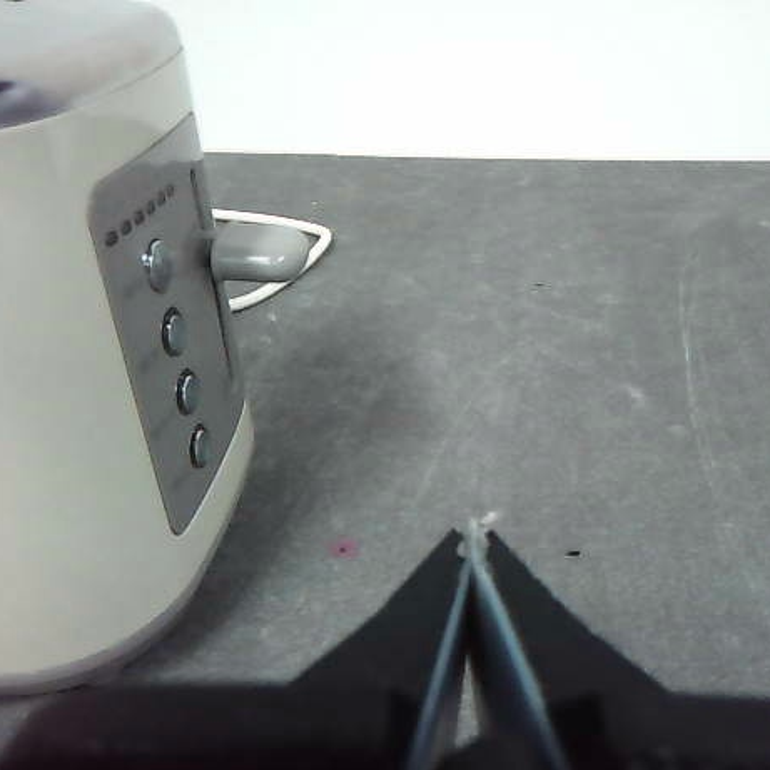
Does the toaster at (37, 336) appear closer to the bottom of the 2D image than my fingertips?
No.
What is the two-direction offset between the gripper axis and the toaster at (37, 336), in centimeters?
It's 10.1 centimeters to the left and 2.4 centimeters up.
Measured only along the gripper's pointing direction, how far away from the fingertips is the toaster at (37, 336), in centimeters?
5.0 centimeters more.
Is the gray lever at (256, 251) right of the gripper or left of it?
The gray lever at (256, 251)? left.
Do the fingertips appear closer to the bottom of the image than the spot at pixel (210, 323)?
Yes.
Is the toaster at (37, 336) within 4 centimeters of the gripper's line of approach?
No.
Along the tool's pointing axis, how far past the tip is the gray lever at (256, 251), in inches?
Approximately 5.3 inches.
